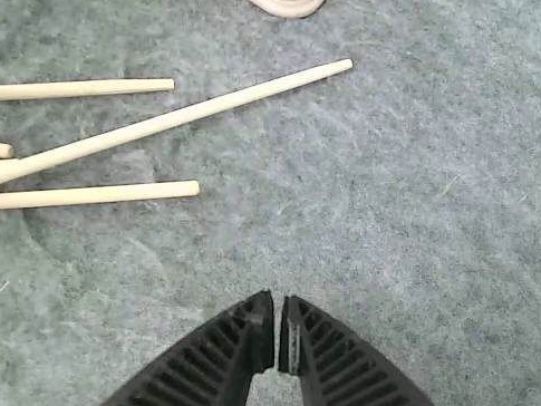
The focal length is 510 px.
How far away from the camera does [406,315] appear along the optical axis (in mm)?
185

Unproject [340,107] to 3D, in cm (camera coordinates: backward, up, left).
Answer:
(-21.4, 4.0, -3.0)

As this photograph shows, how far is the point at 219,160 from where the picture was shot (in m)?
0.202

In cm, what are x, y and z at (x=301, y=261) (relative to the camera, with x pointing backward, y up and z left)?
(-18.9, -2.2, -1.2)

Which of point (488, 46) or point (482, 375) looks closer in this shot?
point (482, 375)

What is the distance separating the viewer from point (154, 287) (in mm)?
182

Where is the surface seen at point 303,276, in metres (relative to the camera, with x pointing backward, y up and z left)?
(-0.188, -0.027, -0.012)

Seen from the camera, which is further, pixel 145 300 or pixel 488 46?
pixel 488 46

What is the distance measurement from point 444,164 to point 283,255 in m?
0.078

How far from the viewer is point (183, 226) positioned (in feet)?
0.626

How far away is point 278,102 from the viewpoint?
21.3 centimetres

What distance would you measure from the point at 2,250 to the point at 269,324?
0.365 ft

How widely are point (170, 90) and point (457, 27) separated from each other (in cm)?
13.4

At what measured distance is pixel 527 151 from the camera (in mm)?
213

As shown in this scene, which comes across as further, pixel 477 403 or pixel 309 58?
pixel 309 58

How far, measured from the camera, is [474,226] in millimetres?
200

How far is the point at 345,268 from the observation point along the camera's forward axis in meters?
0.190

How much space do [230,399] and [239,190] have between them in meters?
0.108

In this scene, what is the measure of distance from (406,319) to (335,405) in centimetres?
10.1

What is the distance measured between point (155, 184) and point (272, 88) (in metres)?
0.063

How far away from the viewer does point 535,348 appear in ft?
0.605
